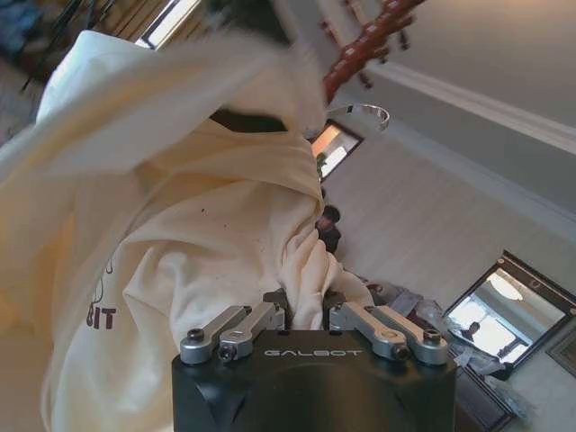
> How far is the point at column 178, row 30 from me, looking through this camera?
460 cm, roughly.
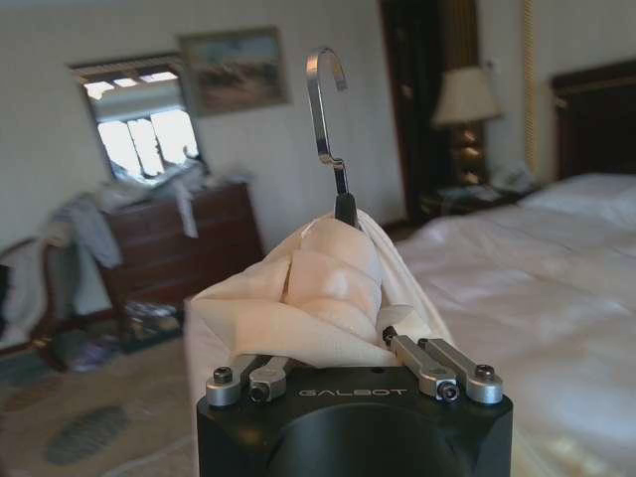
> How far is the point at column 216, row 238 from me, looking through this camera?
294 cm, roughly.
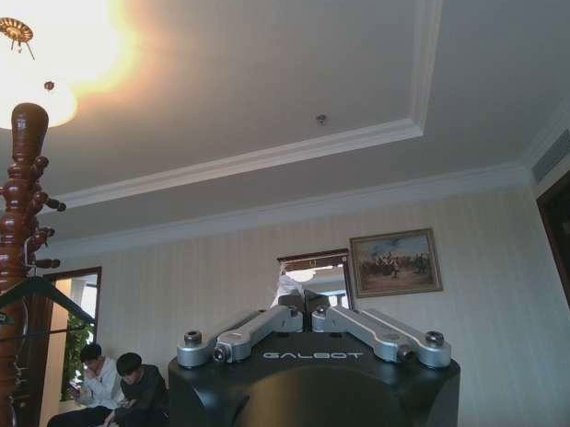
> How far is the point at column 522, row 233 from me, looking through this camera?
334 cm, roughly.
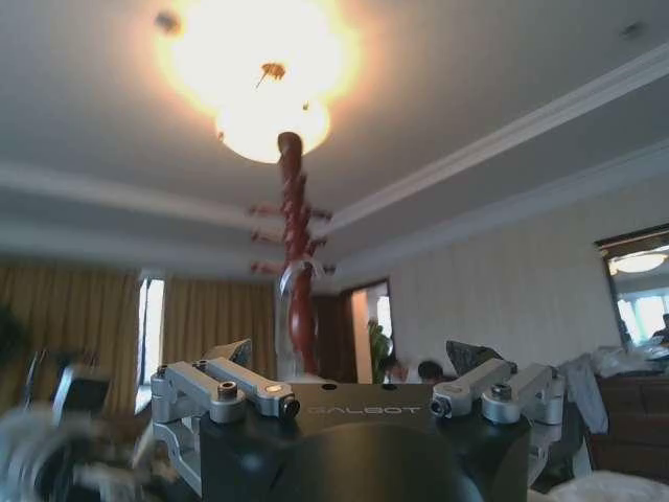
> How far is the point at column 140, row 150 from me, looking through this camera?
285 cm, roughly.
